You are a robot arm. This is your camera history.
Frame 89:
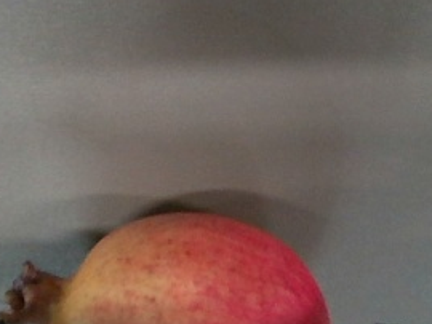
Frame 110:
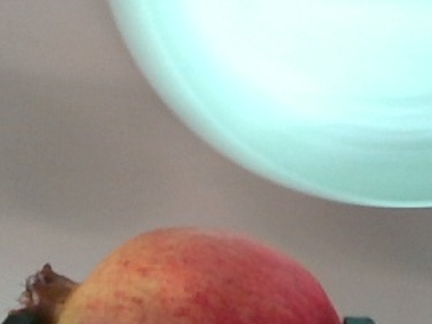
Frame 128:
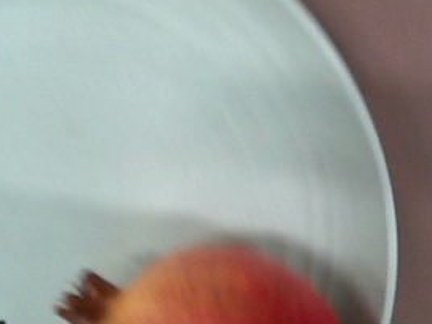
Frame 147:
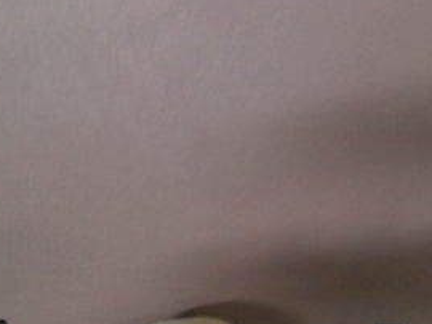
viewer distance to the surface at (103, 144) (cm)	26.8
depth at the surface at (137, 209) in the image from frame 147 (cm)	27.0
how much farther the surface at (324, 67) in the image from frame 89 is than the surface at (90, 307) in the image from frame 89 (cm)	2.6
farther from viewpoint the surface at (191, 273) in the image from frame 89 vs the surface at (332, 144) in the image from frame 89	surface at (332, 144) in the image from frame 89
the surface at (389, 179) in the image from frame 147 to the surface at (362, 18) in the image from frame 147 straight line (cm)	6.5
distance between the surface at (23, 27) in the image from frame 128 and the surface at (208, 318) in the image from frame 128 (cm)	10.7
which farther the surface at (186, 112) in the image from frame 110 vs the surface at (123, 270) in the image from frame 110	surface at (186, 112) in the image from frame 110
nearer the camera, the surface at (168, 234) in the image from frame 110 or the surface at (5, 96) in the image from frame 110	surface at (168, 234) in the image from frame 110
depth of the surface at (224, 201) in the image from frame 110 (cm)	30.6
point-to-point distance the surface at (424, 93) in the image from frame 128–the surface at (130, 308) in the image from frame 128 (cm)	11.2
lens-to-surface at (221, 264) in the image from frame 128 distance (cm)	18.7
